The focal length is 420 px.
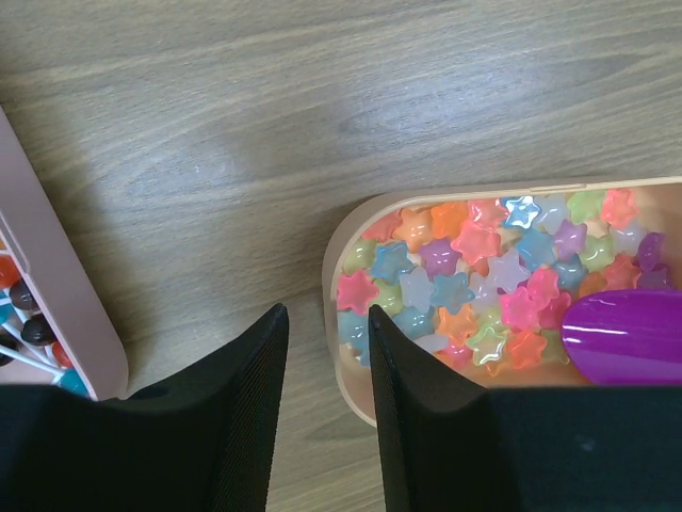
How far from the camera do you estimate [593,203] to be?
0.678 feet

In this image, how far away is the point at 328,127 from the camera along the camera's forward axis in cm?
18.7

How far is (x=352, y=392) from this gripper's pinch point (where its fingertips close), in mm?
47

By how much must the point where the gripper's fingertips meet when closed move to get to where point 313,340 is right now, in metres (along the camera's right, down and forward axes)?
(-0.009, 0.021, 0.060)

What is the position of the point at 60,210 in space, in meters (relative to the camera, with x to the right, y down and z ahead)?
(-0.120, -0.021, 0.175)

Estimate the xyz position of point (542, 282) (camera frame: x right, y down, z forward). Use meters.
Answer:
(0.101, 0.011, 0.211)

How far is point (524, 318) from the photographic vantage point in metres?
0.213

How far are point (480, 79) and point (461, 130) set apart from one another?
0.024m

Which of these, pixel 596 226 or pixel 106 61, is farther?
pixel 596 226

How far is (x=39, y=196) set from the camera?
0.160 m

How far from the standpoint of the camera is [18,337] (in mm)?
174

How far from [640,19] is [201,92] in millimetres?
210

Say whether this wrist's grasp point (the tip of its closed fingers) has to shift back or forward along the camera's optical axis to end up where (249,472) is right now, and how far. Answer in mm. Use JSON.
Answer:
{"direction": "back", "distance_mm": 62}

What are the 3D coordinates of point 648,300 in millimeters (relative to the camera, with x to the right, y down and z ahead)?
(140, 18, 189)

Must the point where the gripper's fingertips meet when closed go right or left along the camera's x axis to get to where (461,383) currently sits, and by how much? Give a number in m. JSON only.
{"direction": "right", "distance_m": 0.029}

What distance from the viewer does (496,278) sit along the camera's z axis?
204 mm

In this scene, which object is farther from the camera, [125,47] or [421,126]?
[421,126]

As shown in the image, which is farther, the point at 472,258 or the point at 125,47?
the point at 472,258

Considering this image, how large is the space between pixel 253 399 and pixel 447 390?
0.137 ft

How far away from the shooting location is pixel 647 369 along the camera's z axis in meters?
0.185

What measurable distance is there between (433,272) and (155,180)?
132 mm

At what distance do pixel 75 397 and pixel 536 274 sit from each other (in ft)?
0.690

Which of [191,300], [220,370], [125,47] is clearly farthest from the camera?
[191,300]

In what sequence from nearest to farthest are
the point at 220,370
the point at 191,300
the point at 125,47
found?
the point at 220,370, the point at 125,47, the point at 191,300

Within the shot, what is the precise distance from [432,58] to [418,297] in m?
0.110

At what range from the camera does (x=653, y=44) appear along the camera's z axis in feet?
0.670

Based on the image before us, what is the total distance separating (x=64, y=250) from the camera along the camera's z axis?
16.4 cm
